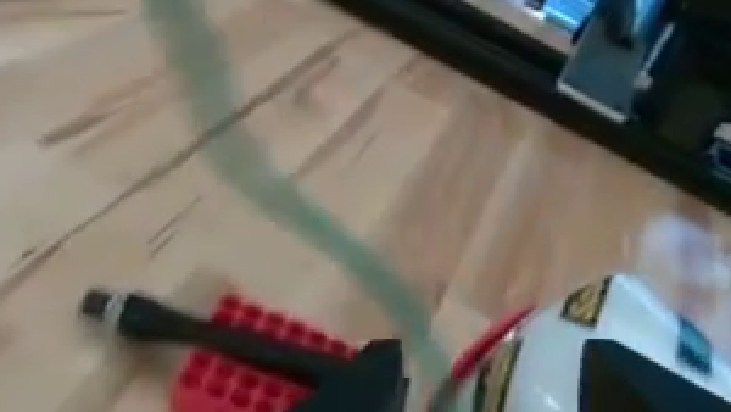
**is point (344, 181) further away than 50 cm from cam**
No.

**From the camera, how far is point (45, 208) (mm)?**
Looks like 296 mm.

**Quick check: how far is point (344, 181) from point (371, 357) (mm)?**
~286 mm

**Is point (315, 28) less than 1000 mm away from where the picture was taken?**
Yes.

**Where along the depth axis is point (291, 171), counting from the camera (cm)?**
I'd estimate 36.8 cm.

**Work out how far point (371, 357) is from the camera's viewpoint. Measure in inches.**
3.7 in, roughly.

